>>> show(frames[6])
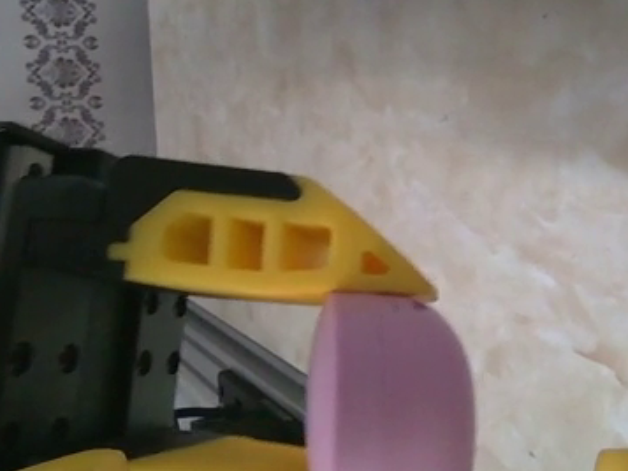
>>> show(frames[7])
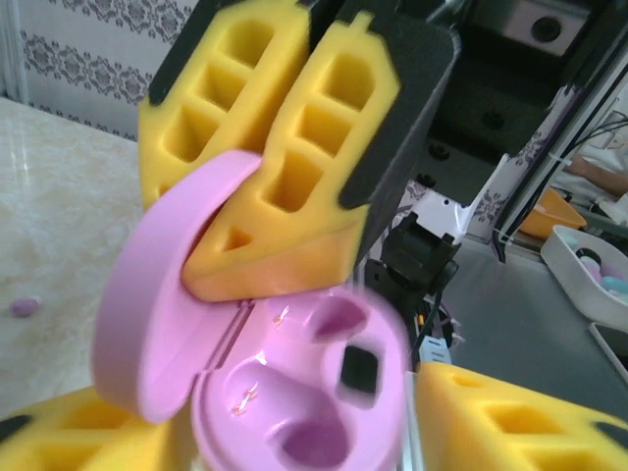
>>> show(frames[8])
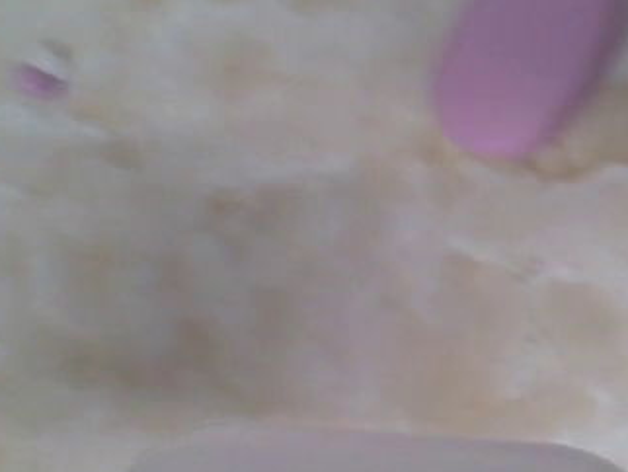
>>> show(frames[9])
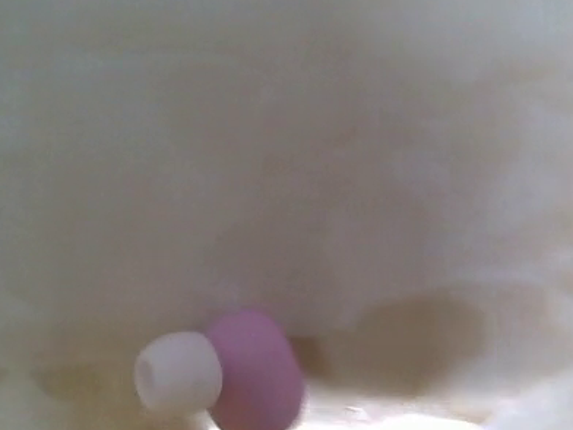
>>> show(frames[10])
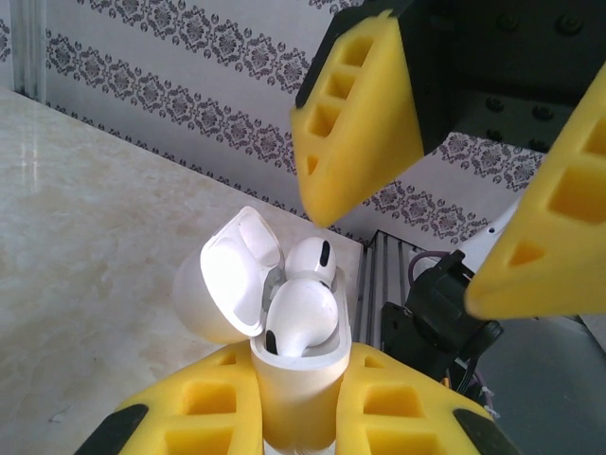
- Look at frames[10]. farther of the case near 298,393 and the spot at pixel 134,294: the spot at pixel 134,294
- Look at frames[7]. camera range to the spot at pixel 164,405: 2.5 inches
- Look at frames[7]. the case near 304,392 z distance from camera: 3.0 inches
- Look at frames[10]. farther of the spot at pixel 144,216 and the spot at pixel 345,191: the spot at pixel 144,216
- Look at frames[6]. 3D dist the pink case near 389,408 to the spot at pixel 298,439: 15.2 inches
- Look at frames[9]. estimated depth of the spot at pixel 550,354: 4.1 inches
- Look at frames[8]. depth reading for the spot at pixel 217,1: 12.1 inches
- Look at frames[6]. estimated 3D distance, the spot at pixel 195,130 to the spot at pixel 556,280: 15.7 inches
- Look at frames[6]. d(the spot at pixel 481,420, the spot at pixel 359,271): 8.4 inches
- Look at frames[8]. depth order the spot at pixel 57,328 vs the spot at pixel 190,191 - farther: the spot at pixel 57,328
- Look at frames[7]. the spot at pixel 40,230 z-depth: 18.5 inches
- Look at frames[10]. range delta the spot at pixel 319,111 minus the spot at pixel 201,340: -9.9 inches
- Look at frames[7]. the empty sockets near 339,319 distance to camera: 3.9 inches
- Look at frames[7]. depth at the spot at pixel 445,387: 3.0 inches
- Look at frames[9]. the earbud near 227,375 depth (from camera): 3.4 inches
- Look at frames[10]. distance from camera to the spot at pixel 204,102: 26.5 inches
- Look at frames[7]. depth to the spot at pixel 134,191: 23.4 inches
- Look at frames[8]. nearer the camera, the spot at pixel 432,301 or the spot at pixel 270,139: the spot at pixel 432,301
